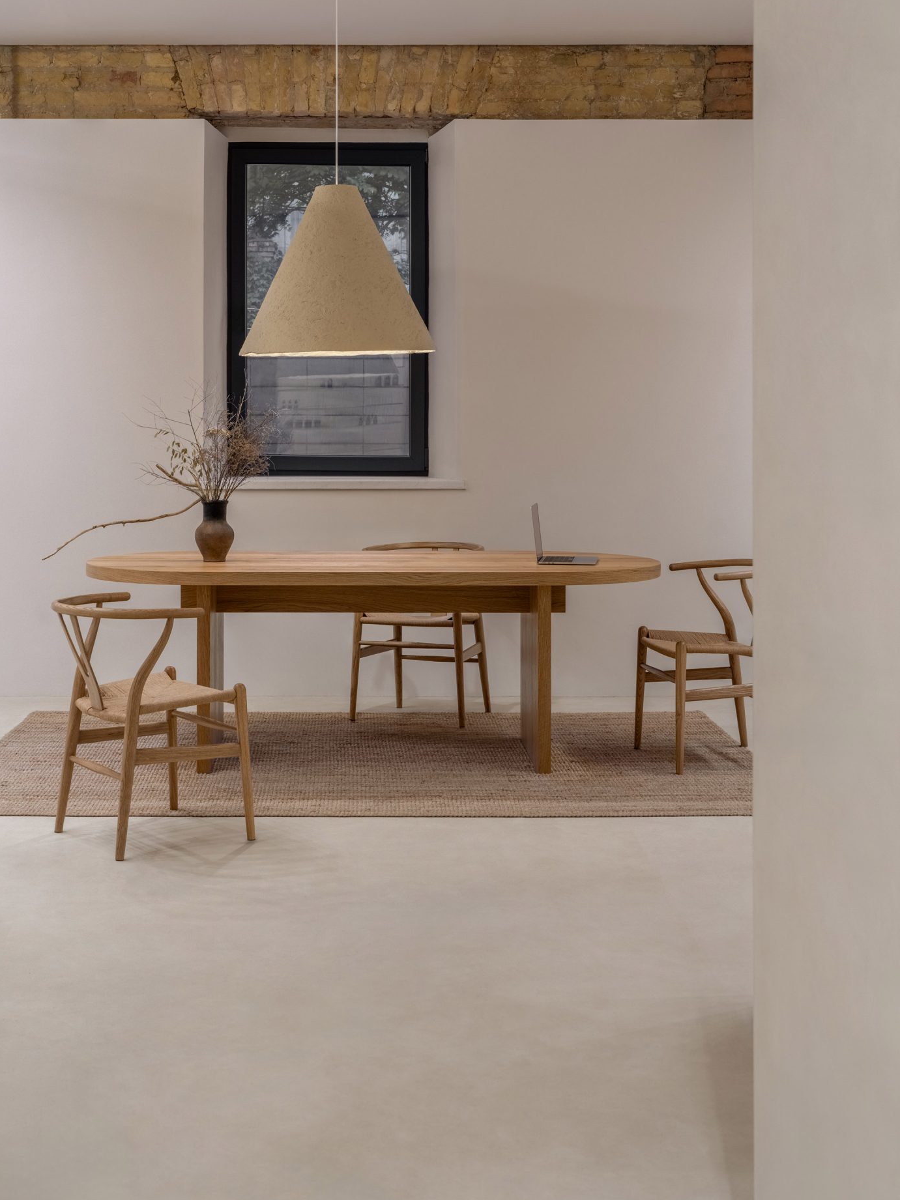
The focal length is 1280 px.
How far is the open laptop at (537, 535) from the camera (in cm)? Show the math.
Edge pixels: (530, 508), (596, 565)
True size ≈ 33.2 cm
Apparent size = √((596 - 530)² + (565 - 508)²) = 87 px
Distance = focal length × true size / apparent size = 1280 × 33.2 / 87 = 488.5 cm
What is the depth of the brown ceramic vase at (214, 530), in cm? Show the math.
Edge pixels: (212, 500), (215, 562)
True size ≈ 23.7 cm
Apparent size = √((215 - 212)² + (562 - 500)²) = 62 px
Distance = focal length × true size / apparent size = 1280 × 23.7 / 62 = 489.3 cm
